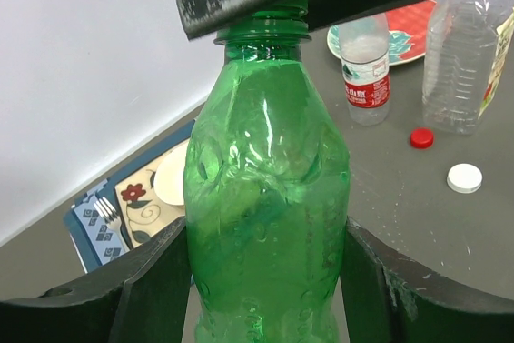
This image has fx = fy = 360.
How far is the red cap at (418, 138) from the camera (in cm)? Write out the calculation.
True size: about 3.3 cm
Opposite edges: (409, 138), (433, 138)
Size in the image = 433 - 409 = 24 px
Depth = focal length * true size / size in the image = 360 * 3.3 / 24 = 49.5 cm
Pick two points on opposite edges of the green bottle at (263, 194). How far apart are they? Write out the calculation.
True size: about 5.6 cm
Opposite edges: (184, 194), (348, 194)
Size in the image = 348 - 184 = 164 px
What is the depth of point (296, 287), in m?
0.118
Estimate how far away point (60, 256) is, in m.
0.598
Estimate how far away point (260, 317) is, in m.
0.121
